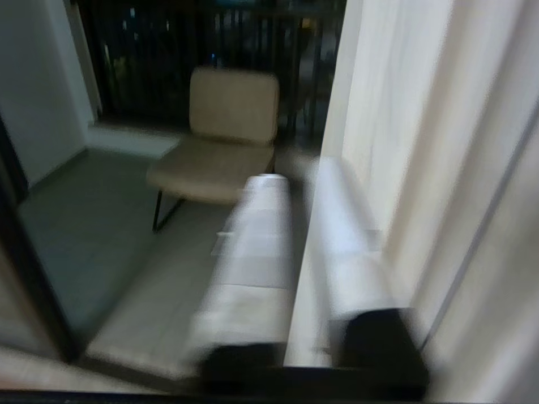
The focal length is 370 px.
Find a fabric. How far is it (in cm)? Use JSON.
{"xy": [234, 95], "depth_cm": 205.4}
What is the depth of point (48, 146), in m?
2.40
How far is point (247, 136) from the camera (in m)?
2.14
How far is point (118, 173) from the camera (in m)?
2.54
